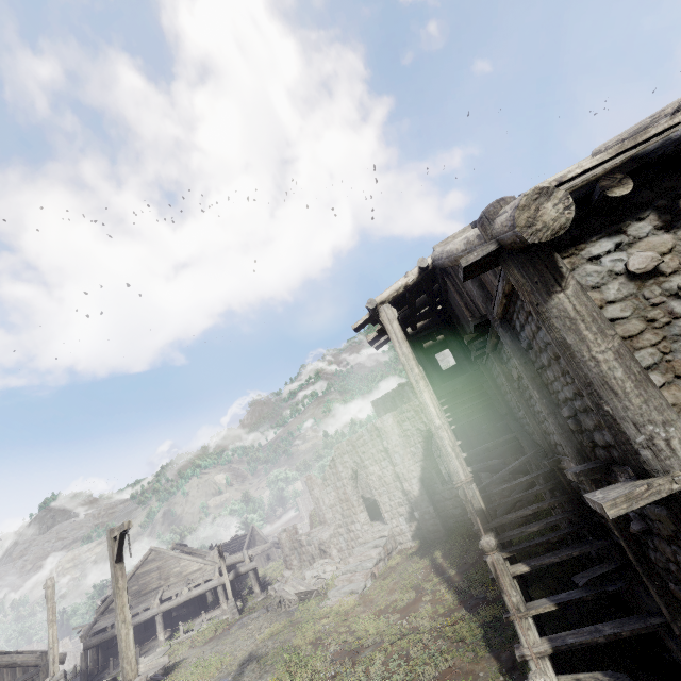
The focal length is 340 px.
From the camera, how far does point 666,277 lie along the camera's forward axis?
11.8ft

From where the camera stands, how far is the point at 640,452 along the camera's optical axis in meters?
3.15

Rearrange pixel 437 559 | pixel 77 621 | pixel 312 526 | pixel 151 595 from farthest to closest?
pixel 77 621 > pixel 312 526 > pixel 151 595 > pixel 437 559

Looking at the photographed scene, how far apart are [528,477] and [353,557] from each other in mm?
16393

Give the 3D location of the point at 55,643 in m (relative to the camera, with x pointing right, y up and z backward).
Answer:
(-11.95, -12.71, -14.30)

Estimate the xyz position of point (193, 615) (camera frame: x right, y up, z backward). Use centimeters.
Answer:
(-1135, -2118, -2622)

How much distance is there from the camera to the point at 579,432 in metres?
5.01

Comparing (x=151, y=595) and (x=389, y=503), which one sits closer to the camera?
(x=389, y=503)

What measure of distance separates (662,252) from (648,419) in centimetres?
187

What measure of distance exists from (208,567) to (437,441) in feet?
94.0

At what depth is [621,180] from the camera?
145 inches

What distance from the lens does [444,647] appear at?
374 inches

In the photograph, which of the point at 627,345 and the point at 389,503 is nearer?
the point at 627,345

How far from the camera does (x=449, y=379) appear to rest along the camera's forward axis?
15297 mm

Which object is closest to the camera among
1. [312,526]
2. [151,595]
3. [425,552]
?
[425,552]

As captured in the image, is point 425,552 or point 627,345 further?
point 425,552

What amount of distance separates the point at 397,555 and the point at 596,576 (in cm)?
1605

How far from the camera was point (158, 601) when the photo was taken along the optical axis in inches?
960

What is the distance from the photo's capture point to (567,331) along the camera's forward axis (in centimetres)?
365

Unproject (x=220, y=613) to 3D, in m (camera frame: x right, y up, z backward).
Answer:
(-9.04, -20.60, -25.70)

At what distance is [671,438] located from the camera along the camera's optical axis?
304 centimetres

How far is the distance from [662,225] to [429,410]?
5981 millimetres

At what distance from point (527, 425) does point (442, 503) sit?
12459mm
